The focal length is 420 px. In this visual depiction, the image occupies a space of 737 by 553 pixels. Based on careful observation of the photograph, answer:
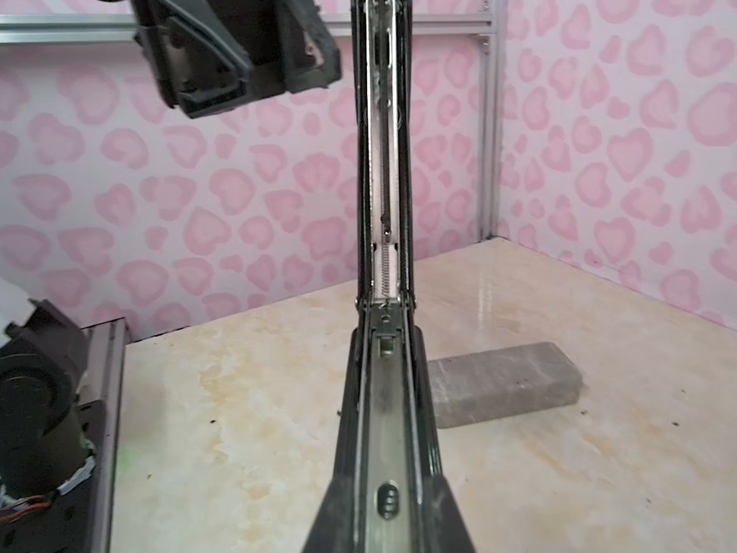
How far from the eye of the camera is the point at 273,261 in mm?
778

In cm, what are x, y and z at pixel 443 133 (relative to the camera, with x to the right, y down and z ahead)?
(15.6, -27.4, 84.3)

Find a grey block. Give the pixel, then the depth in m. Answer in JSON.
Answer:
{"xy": [503, 380], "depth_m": 0.428}

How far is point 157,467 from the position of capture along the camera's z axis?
1.377ft

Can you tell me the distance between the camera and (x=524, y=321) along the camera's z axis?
58.8 cm

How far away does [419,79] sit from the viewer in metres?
0.786

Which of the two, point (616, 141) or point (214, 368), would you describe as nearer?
point (214, 368)

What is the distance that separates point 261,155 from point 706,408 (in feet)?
2.215

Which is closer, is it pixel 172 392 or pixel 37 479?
pixel 37 479

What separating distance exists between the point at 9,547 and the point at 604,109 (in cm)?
85.3

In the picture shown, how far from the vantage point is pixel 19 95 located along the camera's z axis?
55.9 cm

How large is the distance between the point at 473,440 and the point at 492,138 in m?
0.639

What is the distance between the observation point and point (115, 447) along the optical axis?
44.9 cm

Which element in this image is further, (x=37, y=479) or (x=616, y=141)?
(x=616, y=141)

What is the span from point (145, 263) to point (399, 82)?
2.184 ft

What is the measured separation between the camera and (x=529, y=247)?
2.829 ft

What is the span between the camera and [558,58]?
70.5 centimetres

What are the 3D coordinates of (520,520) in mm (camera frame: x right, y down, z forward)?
(121, 179, 335)
